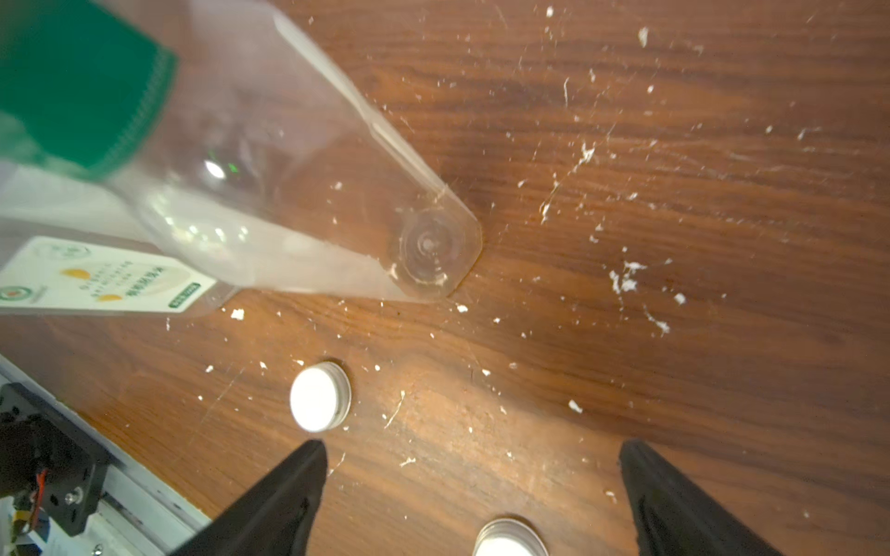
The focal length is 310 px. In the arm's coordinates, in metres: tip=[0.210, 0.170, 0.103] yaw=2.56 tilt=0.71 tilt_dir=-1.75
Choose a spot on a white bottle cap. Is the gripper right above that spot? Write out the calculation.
White bottle cap: pixel (320, 390)
Going straight down, the gripper lands at: (510, 404)
Offset right in the image: about -0.122 m
Offset up in the image: about 0.001 m
Image right, in the arm's axes = (cos(yaw), sin(yaw)) = (cos(2.56), sin(2.56)) = (-0.836, 0.549)
Image up, in the arm's axes = (-sin(yaw), cos(yaw)) = (-0.549, -0.836)
Move = offset right * image right + offset up * image up = -0.122 * (-0.836, 0.549) + 0.001 * (-0.549, -0.836) = (0.101, -0.068) m
Target = tip + move = (0.210, 0.170) + (0.101, -0.068) = (0.311, 0.102) m
Distance to move = sqrt(0.101^2 + (-0.068)^2) = 0.122 m
Lined up (within 0.02 m)? 0.122 >= 0.02, so no
